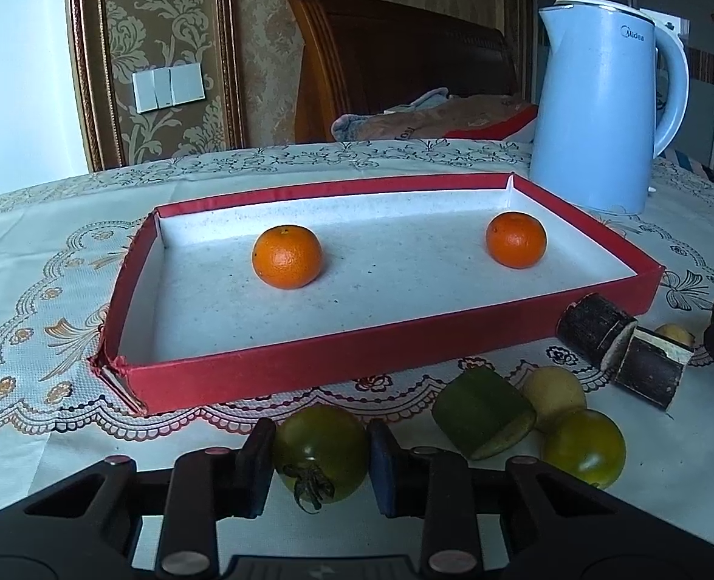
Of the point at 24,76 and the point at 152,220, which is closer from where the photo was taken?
the point at 152,220

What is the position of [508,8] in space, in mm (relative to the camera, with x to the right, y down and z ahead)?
(988, -1794, 2377)

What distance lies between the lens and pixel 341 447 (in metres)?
0.130

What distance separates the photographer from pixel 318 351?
0.192 metres

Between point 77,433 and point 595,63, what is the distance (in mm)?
530

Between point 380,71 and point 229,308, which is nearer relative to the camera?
point 229,308

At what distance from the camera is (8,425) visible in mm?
171

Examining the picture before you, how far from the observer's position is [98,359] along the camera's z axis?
6.68 inches

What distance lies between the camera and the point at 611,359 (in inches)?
8.21

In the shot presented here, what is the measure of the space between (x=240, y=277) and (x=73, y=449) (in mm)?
159

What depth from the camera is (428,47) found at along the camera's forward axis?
161.1 centimetres

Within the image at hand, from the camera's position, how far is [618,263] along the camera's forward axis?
28.8 cm

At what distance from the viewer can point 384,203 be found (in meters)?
0.375

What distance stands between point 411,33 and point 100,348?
1689mm

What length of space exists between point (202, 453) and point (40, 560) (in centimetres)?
5.0

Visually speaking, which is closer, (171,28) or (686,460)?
(686,460)

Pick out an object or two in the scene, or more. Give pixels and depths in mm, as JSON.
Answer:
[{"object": "green tomato", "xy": [319, 450], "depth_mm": 129}, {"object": "wooden chair", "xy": [398, 56], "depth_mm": 1441}, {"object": "red tray", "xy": [326, 355], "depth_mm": 194}, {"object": "yellowish fruit", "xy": [556, 396], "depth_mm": 175}, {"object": "green cut fruit", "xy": [484, 414], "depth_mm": 161}]

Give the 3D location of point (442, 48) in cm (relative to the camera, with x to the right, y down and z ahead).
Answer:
(37.2, -101.7, 170.8)
